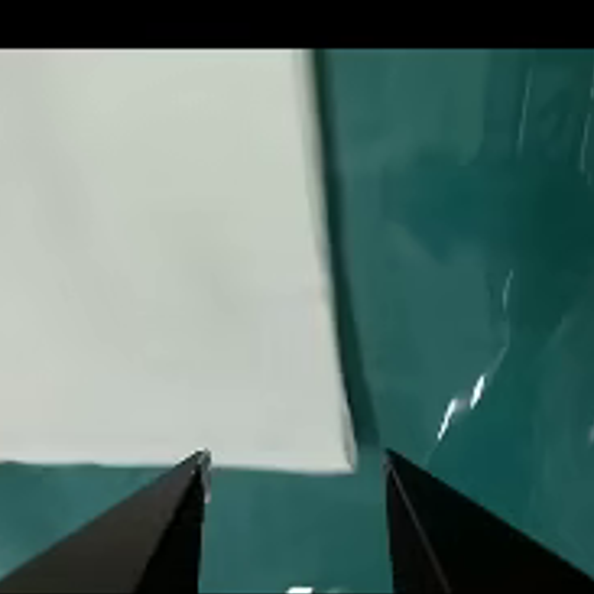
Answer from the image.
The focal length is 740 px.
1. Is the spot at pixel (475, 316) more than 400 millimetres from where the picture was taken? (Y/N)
N
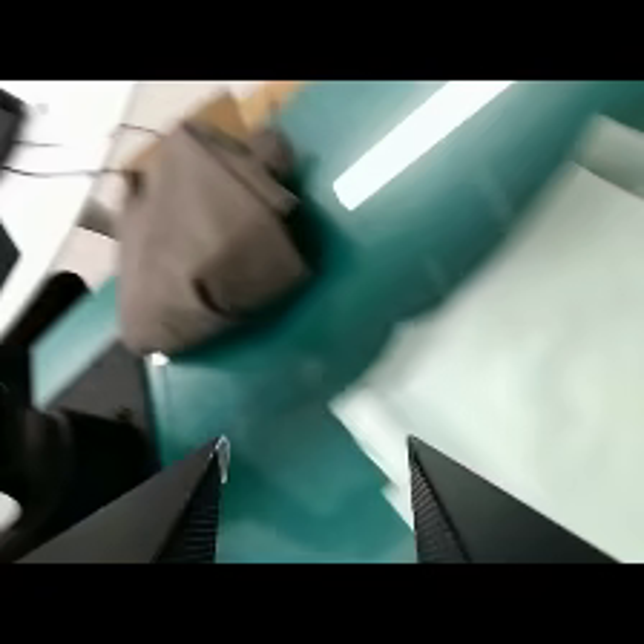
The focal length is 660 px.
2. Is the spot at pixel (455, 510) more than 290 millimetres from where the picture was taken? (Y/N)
N
